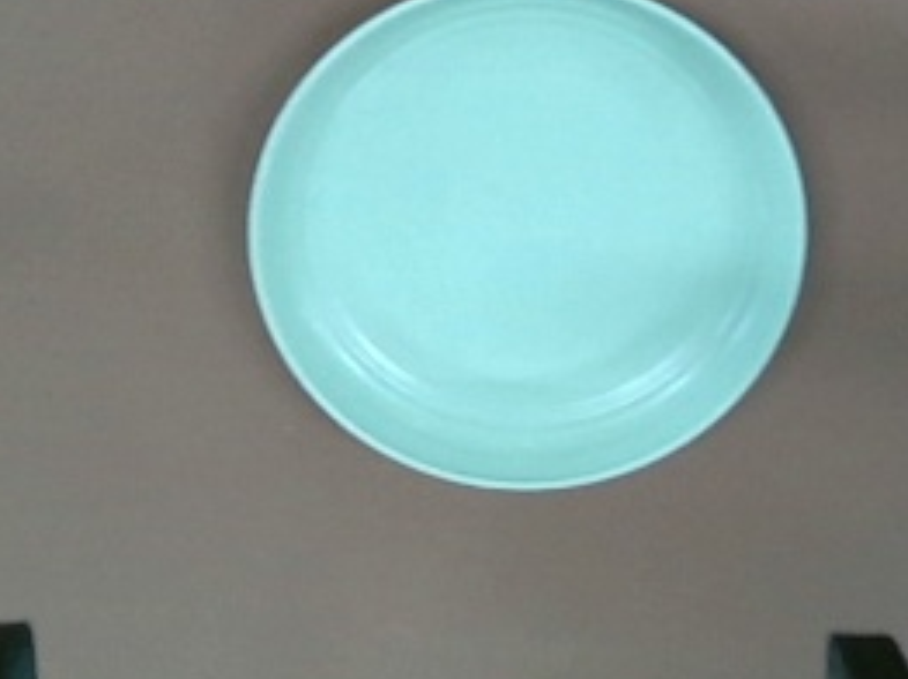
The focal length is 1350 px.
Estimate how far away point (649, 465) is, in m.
0.537
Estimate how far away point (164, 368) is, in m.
0.522
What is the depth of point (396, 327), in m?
0.511
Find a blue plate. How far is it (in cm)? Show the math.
Position in the image: (528, 237)
Opposite edges: (251, 232), (805, 232)
Size in the image = 805 − 251 = 554 px
True size ≈ 19.8 cm
Depth = focal length × true size / size in the image = 1350 × 19.8 / 554 = 48.2 cm
